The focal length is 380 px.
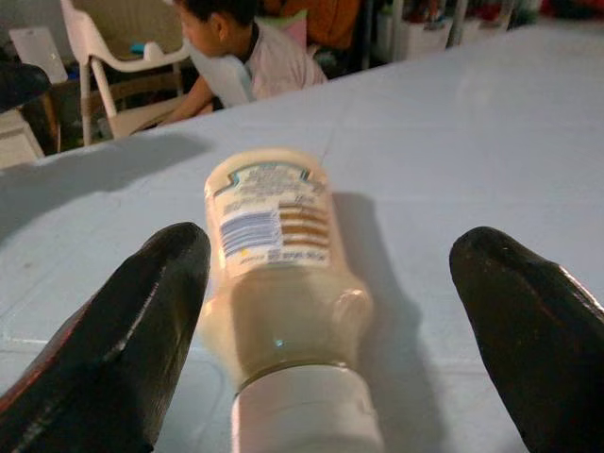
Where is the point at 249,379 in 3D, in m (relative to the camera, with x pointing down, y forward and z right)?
(0.046, 0.111, -0.015)

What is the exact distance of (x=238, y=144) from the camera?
304 mm

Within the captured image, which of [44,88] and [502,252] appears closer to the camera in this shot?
[502,252]

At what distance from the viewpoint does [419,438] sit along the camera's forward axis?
0.13 m

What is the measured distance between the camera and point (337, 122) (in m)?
0.33

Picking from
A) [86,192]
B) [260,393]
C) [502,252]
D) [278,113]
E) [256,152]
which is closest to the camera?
[502,252]

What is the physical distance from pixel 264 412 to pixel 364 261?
0.11 meters

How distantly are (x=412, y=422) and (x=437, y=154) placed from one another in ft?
0.64

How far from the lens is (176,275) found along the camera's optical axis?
3.09 inches

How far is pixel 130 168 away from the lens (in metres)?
0.28

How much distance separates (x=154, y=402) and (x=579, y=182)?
0.27 metres

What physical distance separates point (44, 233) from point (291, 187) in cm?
16.5

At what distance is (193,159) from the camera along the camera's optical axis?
0.29 m

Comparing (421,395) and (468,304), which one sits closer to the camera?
(468,304)

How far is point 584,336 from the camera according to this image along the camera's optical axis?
61 millimetres

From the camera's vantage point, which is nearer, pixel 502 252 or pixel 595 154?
pixel 502 252

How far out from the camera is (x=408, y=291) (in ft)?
0.58

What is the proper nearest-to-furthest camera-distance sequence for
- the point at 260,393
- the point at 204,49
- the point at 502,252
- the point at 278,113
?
the point at 502,252, the point at 260,393, the point at 278,113, the point at 204,49

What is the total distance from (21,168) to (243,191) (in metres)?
0.23

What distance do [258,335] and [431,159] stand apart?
0.661ft

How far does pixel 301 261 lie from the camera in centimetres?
13.5

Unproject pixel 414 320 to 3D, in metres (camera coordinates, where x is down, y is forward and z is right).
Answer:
(0.042, 0.164, 0.049)

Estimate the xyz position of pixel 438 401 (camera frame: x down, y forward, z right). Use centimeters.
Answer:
(6.4, 13.6, 4.9)
